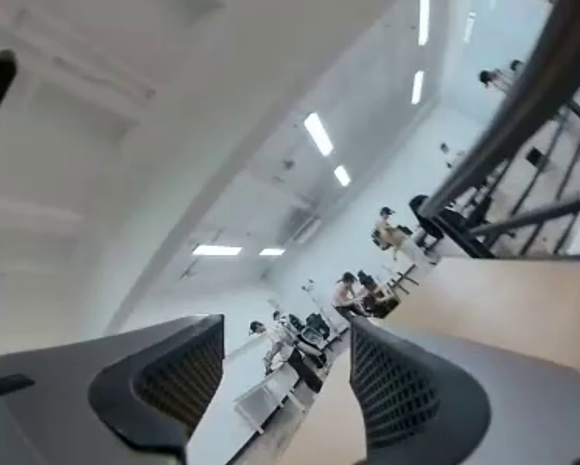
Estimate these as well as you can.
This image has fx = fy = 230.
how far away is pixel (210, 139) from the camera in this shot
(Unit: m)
1.67 meters.
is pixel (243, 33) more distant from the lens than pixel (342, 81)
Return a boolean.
False
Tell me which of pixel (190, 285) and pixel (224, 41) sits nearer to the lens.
Pixel (224, 41).
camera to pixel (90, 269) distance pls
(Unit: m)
2.17 meters.
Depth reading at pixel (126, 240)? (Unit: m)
1.95 meters.
